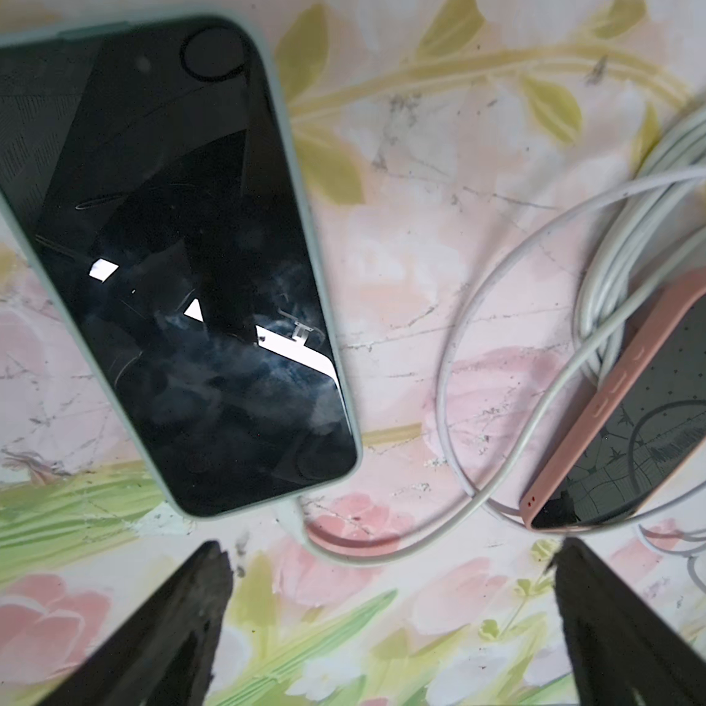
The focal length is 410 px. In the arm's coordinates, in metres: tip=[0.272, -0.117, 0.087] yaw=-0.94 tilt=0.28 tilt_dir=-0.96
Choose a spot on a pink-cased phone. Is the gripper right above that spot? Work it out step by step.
Pink-cased phone: pixel (687, 290)
Going straight down, the gripper lands at: (343, 393)
Offset right in the picture ~ 0.121 m
Offset up in the picture ~ 0.032 m
Picture right, in the arm's axes = (cos(yaw), sin(yaw)) = (cos(-0.94), sin(-0.94)) = (0.590, -0.808)
Picture up, in the arm's axes = (-sin(yaw), cos(yaw)) = (0.808, 0.590)
Move = offset right * picture right + offset up * picture up = 0.121 * (0.590, -0.808) + 0.032 * (0.808, 0.590) = (0.097, -0.079) m
New position = tip + move = (0.272, -0.117) + (0.097, -0.079) = (0.369, -0.196) m
Distance to move = sqrt(0.097**2 + (-0.079)**2) = 0.125 m
Lined up (within 0.02 m)? 0.125 >= 0.02, so no
